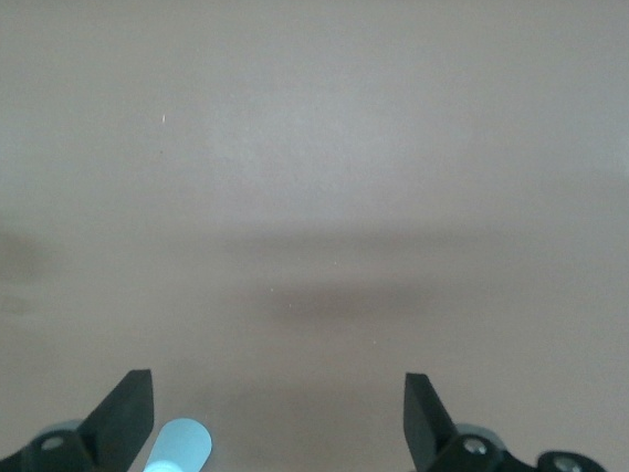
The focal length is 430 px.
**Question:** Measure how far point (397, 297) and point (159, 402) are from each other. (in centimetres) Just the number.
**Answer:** 35.8

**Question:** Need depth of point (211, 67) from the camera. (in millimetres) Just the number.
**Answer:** 535

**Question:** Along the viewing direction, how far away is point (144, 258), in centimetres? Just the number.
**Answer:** 56.7

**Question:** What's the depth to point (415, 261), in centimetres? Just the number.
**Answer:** 56.5

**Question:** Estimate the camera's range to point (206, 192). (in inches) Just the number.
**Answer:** 21.9

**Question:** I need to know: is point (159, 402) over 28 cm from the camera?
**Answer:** Yep.

